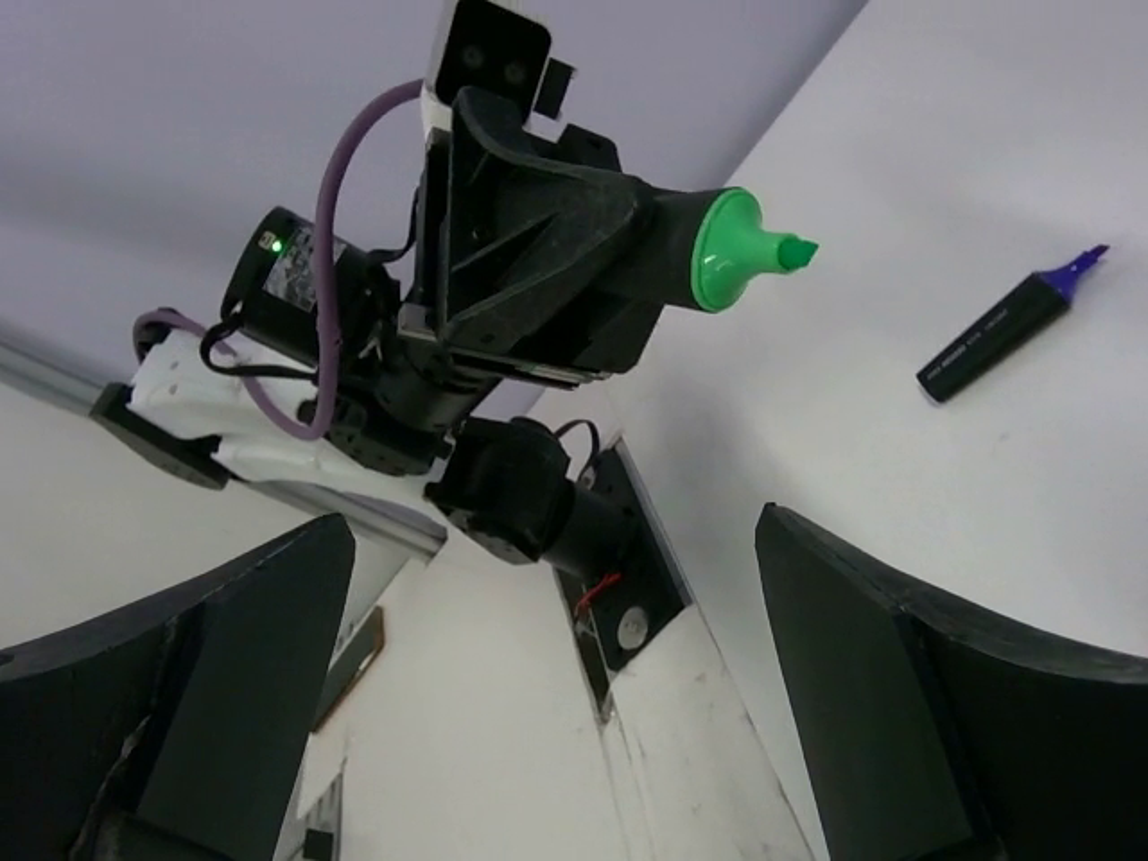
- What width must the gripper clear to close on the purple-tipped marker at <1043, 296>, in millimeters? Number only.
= 22
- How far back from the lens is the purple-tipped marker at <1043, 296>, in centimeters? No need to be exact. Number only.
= 33
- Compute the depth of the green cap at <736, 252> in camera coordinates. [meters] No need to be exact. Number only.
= 0.15
